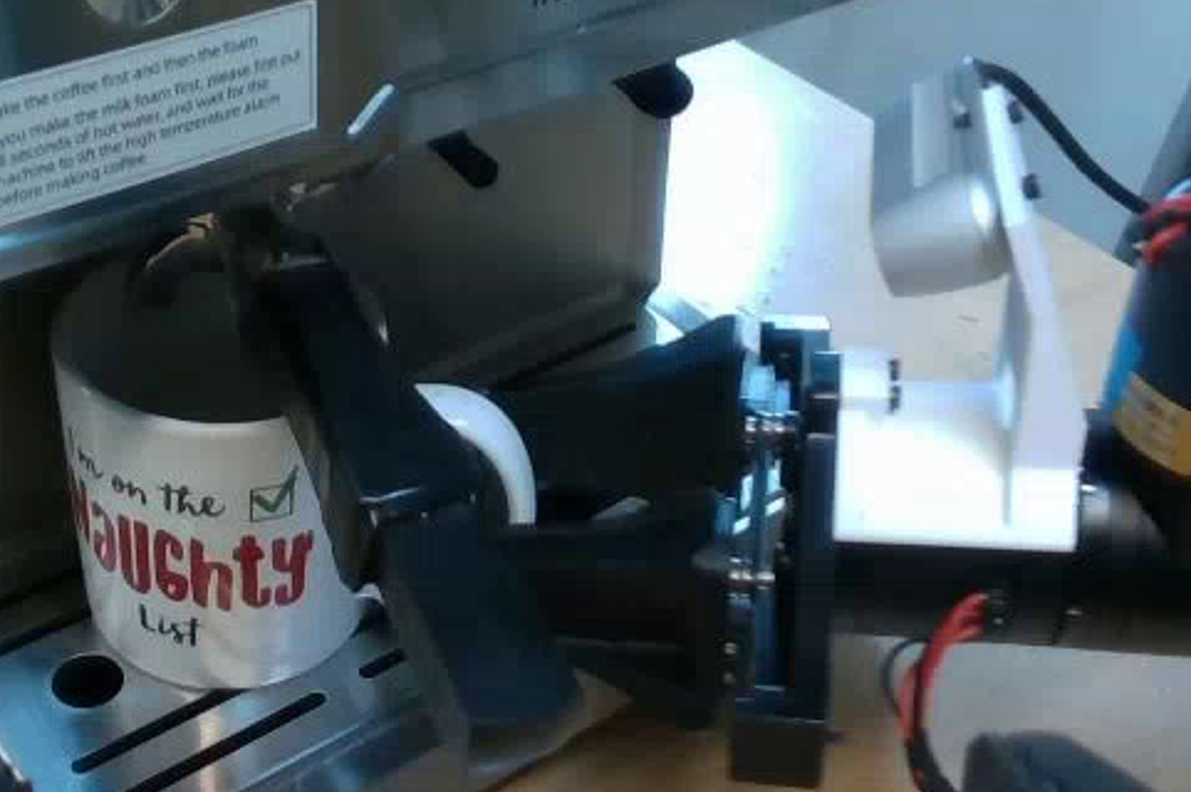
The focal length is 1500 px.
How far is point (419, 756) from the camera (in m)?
0.401
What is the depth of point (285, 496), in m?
0.357
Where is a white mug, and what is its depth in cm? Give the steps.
Pixel: (216, 590)
Endpoints: (89, 280), (259, 683)
Size in pixels = √((259 - 89)² + (683 - 280)²) = 437 px
Real size ≈ 11.3 cm
Distance from the camera = focal length × real size / size in pixels = 1500 × 11.3 / 437 = 38.8 cm
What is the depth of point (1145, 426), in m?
0.334
